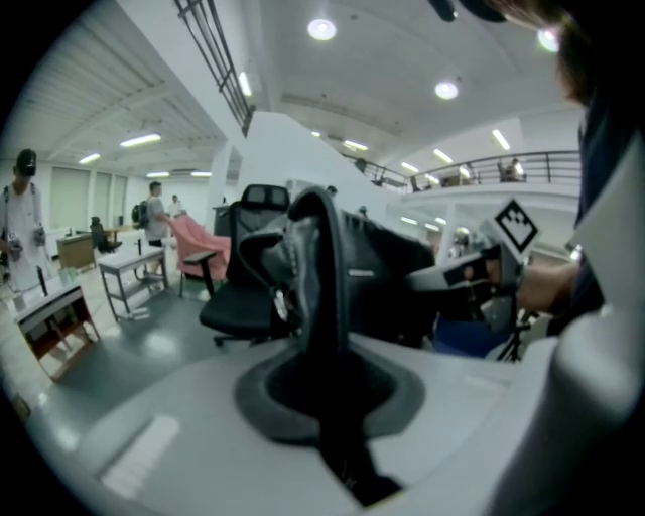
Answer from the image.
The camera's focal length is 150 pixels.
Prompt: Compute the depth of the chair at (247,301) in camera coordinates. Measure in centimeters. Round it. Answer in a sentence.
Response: In camera coordinates, the chair at (247,301) has a depth of 77 cm.

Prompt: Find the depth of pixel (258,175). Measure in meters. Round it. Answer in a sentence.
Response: Measured from the camera, pixel (258,175) is 2.98 m away.

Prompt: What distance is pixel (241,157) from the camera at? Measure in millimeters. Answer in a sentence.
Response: Pixel (241,157) has a depth from the camera of 2808 mm.

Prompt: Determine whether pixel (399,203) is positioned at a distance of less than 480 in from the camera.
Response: Yes

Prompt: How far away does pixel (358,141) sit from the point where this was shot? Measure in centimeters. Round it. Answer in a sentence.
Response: The depth of pixel (358,141) is 414 cm.

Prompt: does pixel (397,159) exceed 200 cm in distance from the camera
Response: Yes

